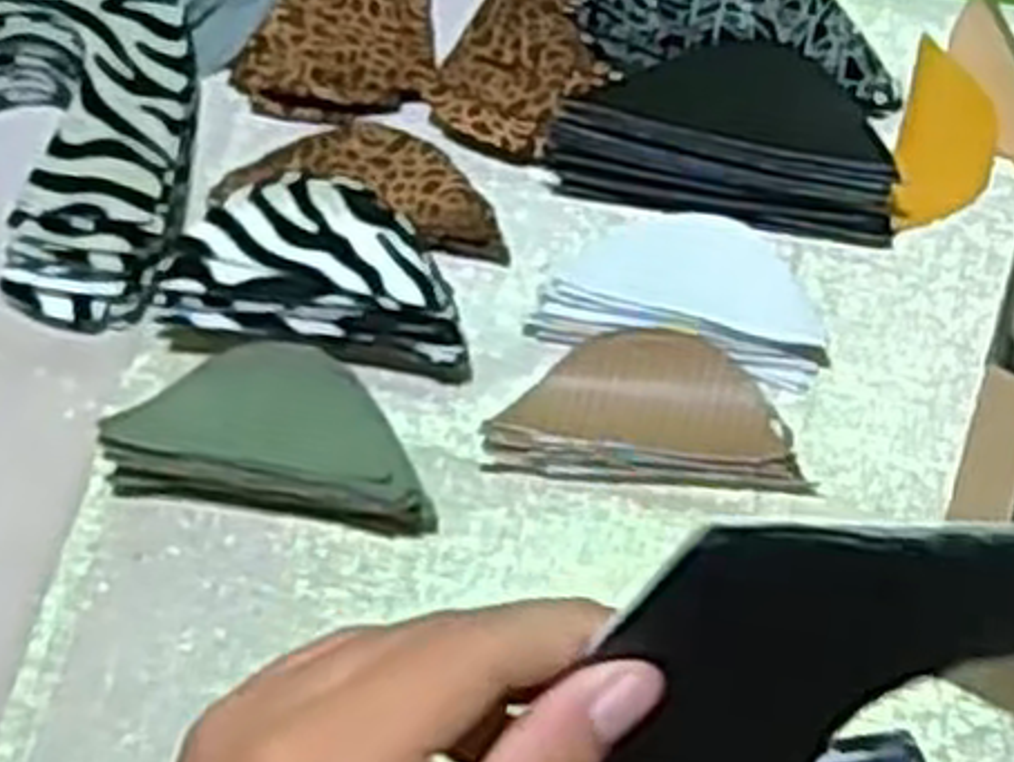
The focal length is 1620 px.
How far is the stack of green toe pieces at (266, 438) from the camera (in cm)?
62.3
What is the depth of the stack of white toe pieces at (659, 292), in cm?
68.0
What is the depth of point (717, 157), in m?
0.692
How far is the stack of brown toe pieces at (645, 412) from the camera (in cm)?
64.8
